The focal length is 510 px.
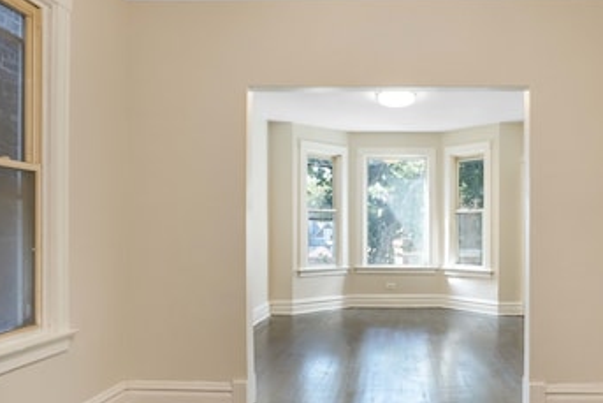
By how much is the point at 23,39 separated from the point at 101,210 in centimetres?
96

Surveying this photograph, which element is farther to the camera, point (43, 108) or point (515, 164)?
point (515, 164)

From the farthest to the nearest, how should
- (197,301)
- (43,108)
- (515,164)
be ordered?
1. (515,164)
2. (197,301)
3. (43,108)

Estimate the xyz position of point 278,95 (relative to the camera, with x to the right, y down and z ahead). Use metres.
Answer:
(-0.19, -1.08, 5.50)

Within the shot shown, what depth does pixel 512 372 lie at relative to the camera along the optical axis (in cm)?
378

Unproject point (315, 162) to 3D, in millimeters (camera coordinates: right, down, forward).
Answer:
(243, -528, 7270)

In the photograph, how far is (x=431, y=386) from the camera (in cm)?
352

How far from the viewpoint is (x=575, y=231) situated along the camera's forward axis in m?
2.92

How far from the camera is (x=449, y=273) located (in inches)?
273

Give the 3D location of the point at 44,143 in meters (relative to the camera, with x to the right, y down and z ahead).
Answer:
(-1.25, -0.28, 2.83)

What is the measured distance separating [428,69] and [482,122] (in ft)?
12.0

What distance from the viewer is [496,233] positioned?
643cm

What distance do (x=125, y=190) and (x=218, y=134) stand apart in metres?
0.69

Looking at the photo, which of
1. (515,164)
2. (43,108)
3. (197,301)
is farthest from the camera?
(515,164)

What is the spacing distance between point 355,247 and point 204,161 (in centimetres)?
430

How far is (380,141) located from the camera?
7.31 meters

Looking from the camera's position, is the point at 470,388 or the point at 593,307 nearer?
the point at 593,307

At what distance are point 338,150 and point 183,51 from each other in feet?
13.3

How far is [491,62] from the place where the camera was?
3.08 meters

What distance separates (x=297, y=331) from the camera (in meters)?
5.70

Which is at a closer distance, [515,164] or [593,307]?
[593,307]

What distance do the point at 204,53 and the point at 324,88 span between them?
779 mm

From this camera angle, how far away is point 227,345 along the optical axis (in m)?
3.30
